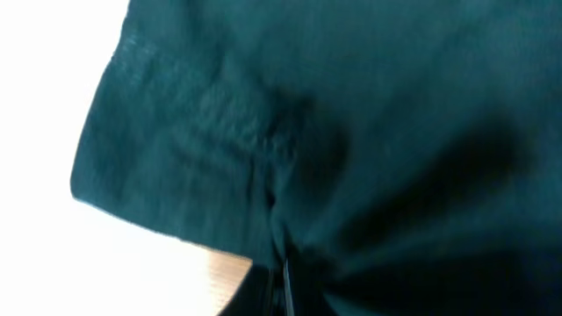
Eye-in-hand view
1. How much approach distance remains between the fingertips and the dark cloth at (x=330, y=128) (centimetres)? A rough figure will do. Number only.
3
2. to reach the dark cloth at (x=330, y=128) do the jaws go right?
Yes
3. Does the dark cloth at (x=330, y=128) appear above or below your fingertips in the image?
Above
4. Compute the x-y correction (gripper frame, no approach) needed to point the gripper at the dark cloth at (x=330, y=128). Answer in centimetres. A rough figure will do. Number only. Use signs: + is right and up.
[2, 4]
